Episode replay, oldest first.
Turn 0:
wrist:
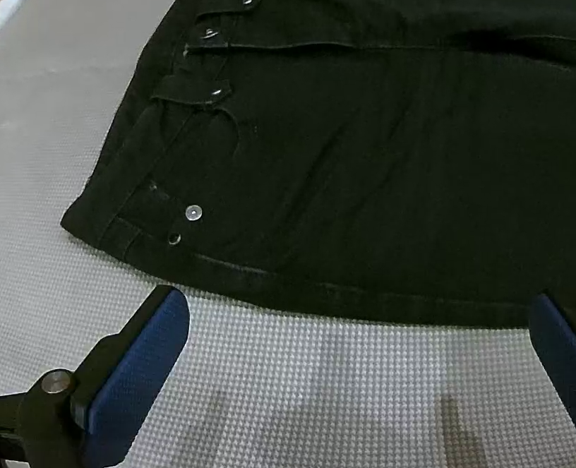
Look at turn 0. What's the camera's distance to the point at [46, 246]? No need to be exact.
272 mm.

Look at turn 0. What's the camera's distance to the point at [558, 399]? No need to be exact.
175 mm.

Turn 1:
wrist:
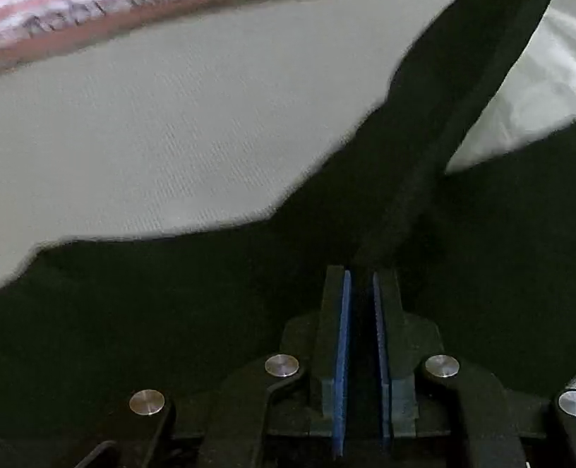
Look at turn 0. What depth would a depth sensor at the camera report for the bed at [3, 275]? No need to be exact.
265 mm.

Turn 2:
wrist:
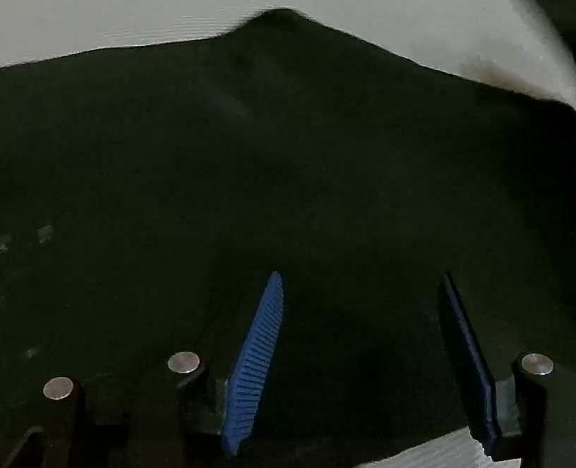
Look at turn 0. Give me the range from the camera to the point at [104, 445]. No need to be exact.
74 mm.

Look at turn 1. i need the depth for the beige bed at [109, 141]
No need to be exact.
325 mm.

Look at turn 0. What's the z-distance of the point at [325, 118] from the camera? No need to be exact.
267 mm.

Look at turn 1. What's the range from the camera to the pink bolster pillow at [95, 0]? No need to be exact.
365 mm.

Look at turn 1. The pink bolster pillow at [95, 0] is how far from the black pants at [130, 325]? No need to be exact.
328 mm.

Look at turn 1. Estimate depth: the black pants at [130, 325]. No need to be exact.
233 mm.

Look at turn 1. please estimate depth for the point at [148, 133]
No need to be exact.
335 mm.

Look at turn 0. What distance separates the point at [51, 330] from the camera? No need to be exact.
239 mm.

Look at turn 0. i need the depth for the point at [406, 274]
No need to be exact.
216 mm.

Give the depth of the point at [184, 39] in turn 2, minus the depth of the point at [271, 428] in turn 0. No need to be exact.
43 mm.

